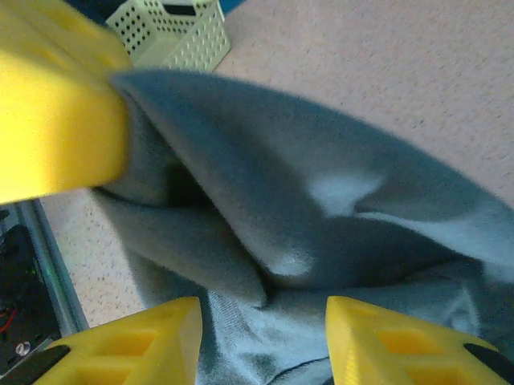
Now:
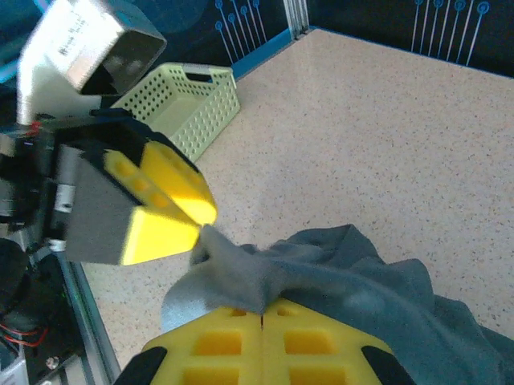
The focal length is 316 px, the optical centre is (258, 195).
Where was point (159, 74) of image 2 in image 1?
[132, 8]
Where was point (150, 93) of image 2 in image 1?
[123, 32]
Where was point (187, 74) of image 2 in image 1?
[165, 6]
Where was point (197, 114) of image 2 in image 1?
[178, 52]
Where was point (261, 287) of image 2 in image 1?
moved
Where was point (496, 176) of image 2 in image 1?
out of view
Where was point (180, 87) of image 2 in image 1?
[159, 24]
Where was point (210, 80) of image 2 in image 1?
[192, 13]
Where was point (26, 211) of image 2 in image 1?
moved
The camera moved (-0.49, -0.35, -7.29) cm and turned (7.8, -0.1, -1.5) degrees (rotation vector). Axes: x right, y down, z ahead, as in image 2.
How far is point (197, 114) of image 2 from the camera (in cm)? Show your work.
Same point in image 1: (178, 52)
Lens distortion: small
With the camera's turn undone = (178, 52) rotated by (-7.8, 0.1, 1.5) degrees = (186, 99)
Parallax in y = 99 - 114 = -15 px
Pixels from centre = 99 - 195 = -96 px
Depth = (focal length × move down - pixels from centre × move ahead) / parallax = (316 × (-0.35) - (-96) × (-7.29)) / (-15) = (-110.6 - 699.84) / (-15) = -810.44 / (-15) = 54.0 cm
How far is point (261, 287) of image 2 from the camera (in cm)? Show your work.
Same point in image 1: it moved, so can't triangulate
Depth by eye ≈ 8.2 cm
